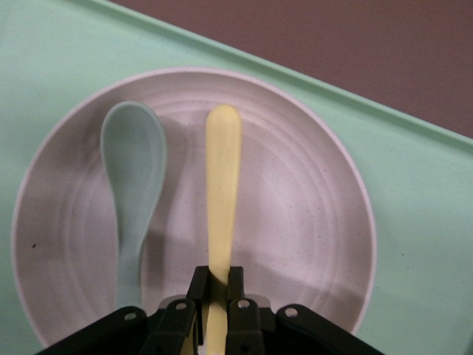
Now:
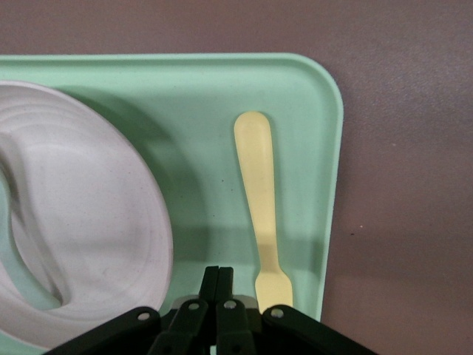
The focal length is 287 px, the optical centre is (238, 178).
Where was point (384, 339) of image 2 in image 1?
out of view
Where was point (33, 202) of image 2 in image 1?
[176, 210]
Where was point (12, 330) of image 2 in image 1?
out of view
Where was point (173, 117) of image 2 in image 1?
[386, 176]
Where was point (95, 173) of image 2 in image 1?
[274, 203]
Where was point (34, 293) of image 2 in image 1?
hidden
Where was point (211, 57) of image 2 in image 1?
[454, 137]
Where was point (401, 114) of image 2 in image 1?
out of view
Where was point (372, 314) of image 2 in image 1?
out of view
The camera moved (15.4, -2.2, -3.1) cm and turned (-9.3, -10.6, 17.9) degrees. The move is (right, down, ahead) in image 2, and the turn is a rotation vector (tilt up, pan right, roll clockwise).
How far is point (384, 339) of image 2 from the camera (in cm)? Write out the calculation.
In image 1: out of view, so can't triangulate
Estimated depth ≈ 20.1 cm
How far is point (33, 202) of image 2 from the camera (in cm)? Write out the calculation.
In image 1: (176, 210)
Lens distortion: small
Without the rotation = (176, 210) rotated by (9.3, 10.6, -17.9) degrees = (235, 173)
Parallax in x = 235 − 33 = 202 px
Pixels from centre = 235 − 238 = -3 px
Depth = (focal length × move right − pixels from centre × move ahead) / parallax = (287 × 15.4 − (-3) × (-3.1)) / 202 = (4419.8 − 9.3) / 202 = 4410.5 / 202 = 21.8 cm
